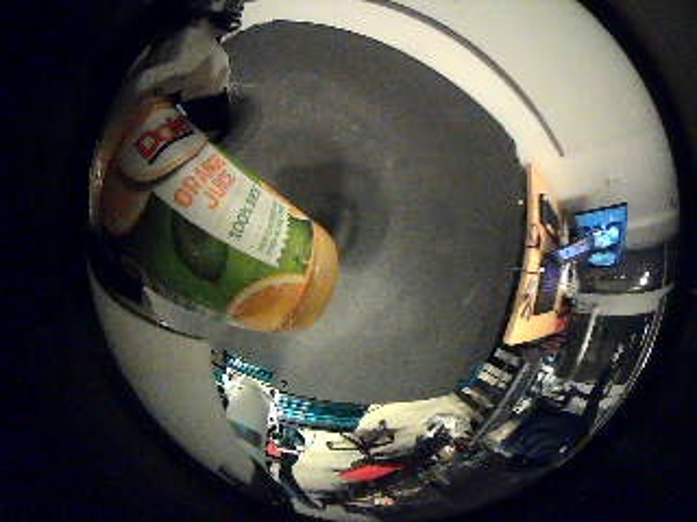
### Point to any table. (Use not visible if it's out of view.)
column 425, row 218

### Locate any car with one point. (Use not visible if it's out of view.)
not visible

